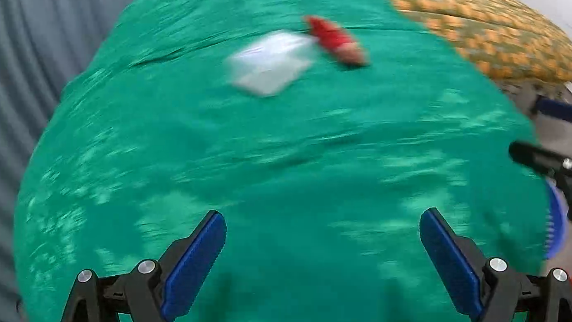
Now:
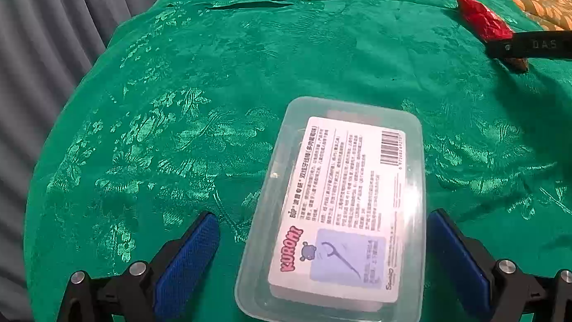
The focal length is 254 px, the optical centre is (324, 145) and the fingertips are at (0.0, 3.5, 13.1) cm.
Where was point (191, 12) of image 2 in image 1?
[115, 71]
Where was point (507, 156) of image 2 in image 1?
[302, 134]
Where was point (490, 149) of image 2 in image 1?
[287, 132]
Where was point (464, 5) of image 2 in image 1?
[315, 25]
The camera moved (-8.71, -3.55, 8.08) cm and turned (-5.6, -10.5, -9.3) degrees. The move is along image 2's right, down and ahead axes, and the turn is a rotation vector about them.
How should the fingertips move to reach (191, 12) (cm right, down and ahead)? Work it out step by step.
In image 1: (115, 71)
Lens distortion: too large to triangulate
Depth by eye ~ 23.8 cm
Right of the camera ~ -15.5 cm
Down from the camera ~ -15.6 cm
Offset = (right, down, depth) - fingertips = (-15.5, -15.6, 23.8) - (0.0, 3.5, 13.1) = (-15.5, -19.1, 10.7) cm
Between the fingers? no
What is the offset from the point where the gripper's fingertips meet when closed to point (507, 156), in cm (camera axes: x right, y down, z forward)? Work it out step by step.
In image 1: (302, 134)
Lens distortion: too large to triangulate
Depth by eye ~ 13.0 cm
Right of the camera ~ 11.6 cm
Down from the camera ~ 0.7 cm
Offset = (right, down, depth) - fingertips = (11.6, 0.7, 13.0) - (0.0, 3.5, 13.1) = (11.6, -2.8, -0.1) cm
Between the fingers? no
